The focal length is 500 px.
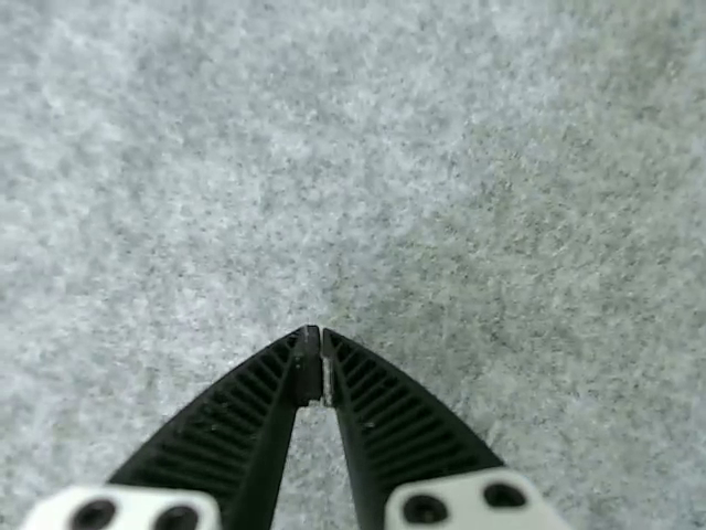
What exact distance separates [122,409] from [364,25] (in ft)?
0.389

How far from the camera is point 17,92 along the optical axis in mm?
120

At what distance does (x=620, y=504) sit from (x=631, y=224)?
0.090 meters

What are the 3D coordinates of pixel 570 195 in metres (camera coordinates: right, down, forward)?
(0.060, -0.017, 0.132)

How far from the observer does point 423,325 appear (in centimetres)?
13.9

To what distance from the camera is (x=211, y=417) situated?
94 millimetres

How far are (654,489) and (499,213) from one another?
106mm

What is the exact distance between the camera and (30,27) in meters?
0.116

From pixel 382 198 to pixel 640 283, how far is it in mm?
76

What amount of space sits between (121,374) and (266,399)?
0.057 meters

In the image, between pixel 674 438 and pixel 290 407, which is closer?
pixel 290 407

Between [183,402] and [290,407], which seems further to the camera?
[183,402]

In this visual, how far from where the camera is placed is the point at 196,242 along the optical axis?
13.0 cm

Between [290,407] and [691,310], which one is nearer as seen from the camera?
[290,407]

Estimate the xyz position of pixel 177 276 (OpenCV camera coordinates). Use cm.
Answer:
(-4.3, 0.4, 13.2)

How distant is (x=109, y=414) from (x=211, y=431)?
65mm

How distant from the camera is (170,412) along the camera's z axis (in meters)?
0.143

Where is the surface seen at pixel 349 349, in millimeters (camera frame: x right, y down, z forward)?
(2, 21, 117)

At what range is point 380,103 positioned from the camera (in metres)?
0.123

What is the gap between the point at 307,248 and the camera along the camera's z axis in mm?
131

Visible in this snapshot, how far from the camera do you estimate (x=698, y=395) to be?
0.492 feet
